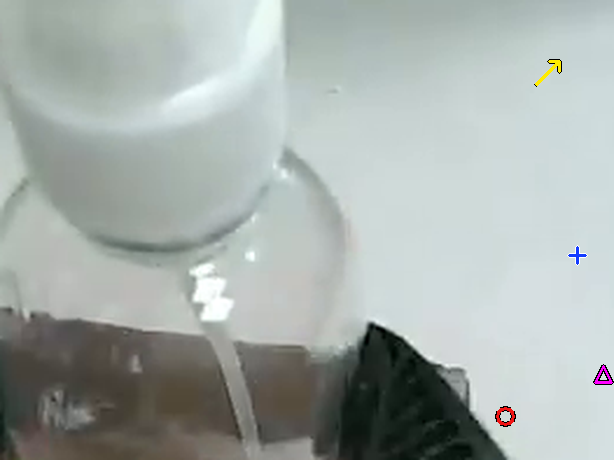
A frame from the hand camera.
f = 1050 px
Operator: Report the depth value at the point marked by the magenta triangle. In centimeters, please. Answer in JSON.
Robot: {"value_cm": 26.5}
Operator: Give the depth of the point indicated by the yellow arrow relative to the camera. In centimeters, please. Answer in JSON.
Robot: {"value_cm": 34.2}
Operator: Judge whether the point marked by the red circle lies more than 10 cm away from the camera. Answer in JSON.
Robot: {"value": true}
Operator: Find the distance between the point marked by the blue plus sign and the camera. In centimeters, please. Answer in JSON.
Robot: {"value_cm": 29.0}
